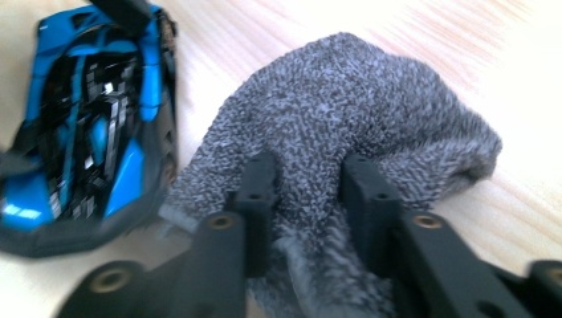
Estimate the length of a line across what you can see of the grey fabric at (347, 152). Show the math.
Real size ≈ 8.9 cm
Endpoints: (251, 289), (413, 60)
Apparent size = √((413 - 251)² + (289 - 60)²) = 281 px
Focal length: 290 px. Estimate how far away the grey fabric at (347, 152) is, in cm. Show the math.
Distance from the camera = focal length × real size / apparent size = 290 × 8.9 / 281 = 9.2 cm
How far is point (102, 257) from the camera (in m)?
0.129
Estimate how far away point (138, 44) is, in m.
0.149
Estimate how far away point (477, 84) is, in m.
0.172
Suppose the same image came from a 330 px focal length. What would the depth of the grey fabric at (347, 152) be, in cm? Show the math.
Distance from the camera = focal length × real size / apparent size = 330 × 8.9 / 281 = 10.5 cm
